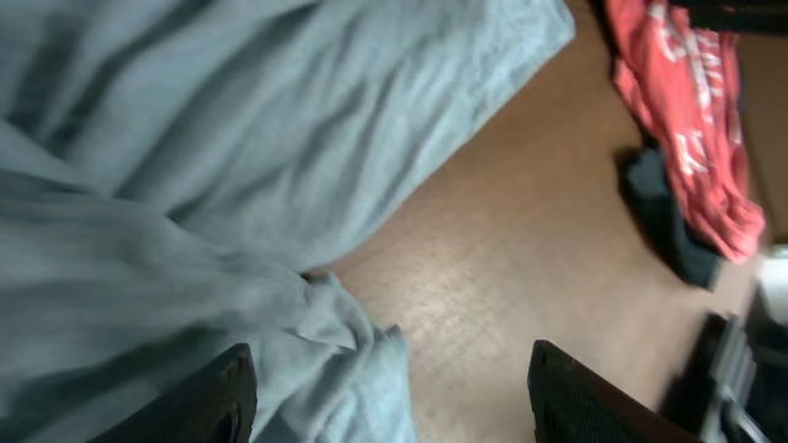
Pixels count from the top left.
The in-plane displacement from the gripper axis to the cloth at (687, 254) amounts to 26 centimetres right and 11 centimetres down.
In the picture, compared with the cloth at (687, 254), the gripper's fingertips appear lower.
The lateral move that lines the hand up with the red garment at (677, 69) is 25 centimetres right.
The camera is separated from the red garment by 36 centimetres.
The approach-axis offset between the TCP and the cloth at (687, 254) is 24 centimetres.
